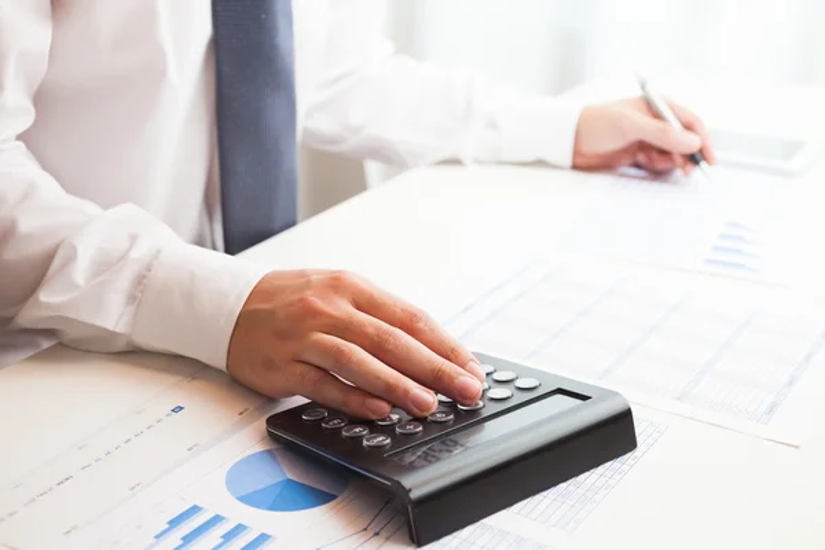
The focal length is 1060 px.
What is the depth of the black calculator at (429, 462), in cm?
64.4
